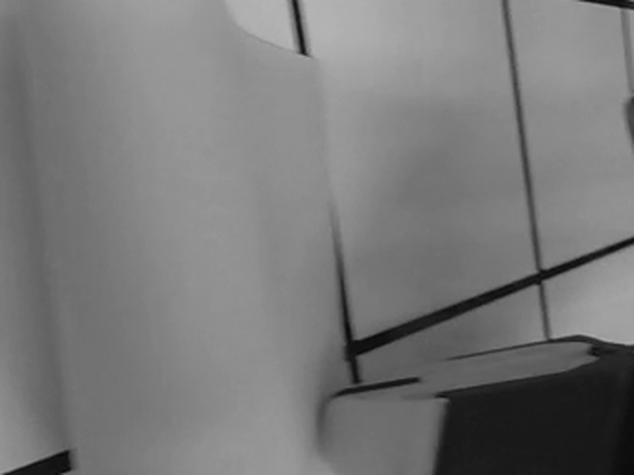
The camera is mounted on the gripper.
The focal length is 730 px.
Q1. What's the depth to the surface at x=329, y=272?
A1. 0.182 meters

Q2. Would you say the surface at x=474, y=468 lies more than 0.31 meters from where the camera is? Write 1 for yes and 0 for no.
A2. 0

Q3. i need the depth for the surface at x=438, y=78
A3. 0.221 meters

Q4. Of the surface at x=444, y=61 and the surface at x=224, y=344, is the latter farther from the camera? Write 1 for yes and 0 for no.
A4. 0

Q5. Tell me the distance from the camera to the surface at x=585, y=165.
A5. 0.286 meters

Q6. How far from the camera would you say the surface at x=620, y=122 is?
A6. 0.311 meters

